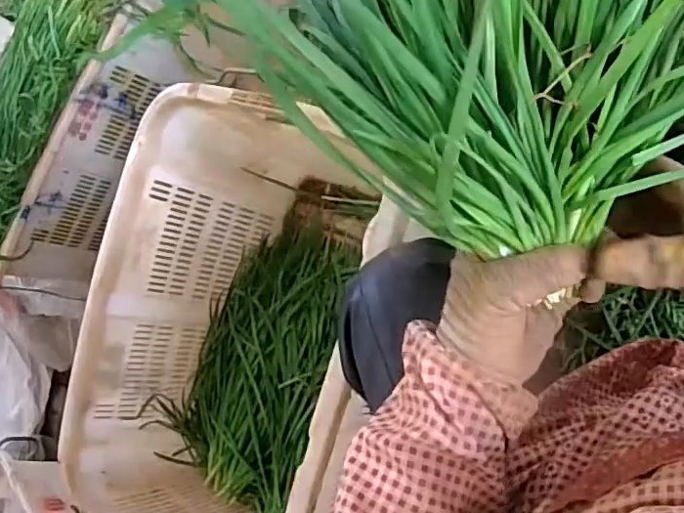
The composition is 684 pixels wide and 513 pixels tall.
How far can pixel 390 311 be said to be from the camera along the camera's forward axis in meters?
0.482

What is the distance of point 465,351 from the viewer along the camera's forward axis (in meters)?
0.337

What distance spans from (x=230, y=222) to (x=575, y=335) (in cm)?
59.5

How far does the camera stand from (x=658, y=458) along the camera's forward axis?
1.049ft

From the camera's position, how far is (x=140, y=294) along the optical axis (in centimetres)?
92.4

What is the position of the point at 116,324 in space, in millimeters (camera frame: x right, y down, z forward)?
(-363, 110, 905)

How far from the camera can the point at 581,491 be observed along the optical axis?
1.079 feet

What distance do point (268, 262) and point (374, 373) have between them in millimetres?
591

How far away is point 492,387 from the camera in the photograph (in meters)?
0.332

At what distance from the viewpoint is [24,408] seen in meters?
1.331

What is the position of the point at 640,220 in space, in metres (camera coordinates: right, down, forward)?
(0.191, -0.022, 0.353)

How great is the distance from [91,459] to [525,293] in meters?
0.851

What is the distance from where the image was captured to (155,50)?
104.5cm

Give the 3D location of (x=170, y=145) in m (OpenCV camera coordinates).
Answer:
(-0.267, -0.164, 0.884)

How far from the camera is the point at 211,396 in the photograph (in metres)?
1.032
